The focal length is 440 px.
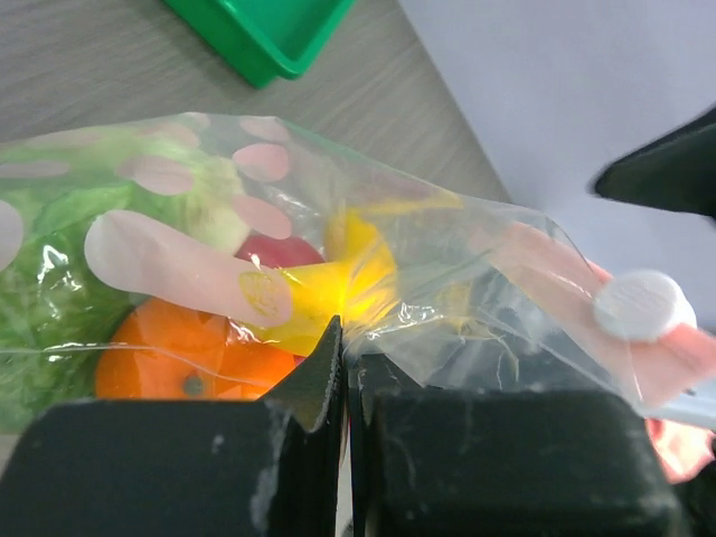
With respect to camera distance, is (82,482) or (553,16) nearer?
(82,482)

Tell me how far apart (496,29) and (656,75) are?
0.669 feet

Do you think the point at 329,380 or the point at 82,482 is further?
the point at 329,380

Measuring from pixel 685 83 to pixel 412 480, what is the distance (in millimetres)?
660

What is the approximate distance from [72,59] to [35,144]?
0.252 ft

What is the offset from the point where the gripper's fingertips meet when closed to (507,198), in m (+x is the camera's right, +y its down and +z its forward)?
(0.229, -0.128, 0.517)

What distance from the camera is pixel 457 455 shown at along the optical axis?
31 millimetres

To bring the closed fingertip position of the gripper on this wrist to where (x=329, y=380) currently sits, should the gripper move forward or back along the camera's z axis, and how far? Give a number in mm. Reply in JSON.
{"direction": "back", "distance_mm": 59}

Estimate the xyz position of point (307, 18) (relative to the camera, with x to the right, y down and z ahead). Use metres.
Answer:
(-0.054, -0.262, 0.453)

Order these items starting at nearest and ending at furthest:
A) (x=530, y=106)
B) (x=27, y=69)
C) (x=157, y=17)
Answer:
(x=27, y=69)
(x=157, y=17)
(x=530, y=106)

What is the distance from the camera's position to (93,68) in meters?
0.319

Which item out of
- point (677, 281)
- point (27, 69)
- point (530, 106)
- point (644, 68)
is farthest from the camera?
point (677, 281)

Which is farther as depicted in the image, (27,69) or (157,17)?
(157,17)

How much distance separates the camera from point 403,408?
0.034 m

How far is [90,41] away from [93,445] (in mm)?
386

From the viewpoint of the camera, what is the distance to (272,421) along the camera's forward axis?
3.3 cm

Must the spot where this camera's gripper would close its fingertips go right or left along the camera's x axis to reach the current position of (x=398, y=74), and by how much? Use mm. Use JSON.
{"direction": "right", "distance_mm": 53}

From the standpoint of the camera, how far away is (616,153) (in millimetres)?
606

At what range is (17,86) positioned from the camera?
288 millimetres

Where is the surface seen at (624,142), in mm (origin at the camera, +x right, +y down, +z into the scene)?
(361, -174, 590)

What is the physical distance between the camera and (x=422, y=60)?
58.3 centimetres

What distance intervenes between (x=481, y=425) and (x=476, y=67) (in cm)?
68.4

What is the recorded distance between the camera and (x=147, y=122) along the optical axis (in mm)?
335

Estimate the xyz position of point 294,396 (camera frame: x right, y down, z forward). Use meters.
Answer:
(-0.012, 0.023, 0.081)

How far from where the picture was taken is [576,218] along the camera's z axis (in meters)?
0.704

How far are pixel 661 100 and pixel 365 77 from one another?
0.369 meters

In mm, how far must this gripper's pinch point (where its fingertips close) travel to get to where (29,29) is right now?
323
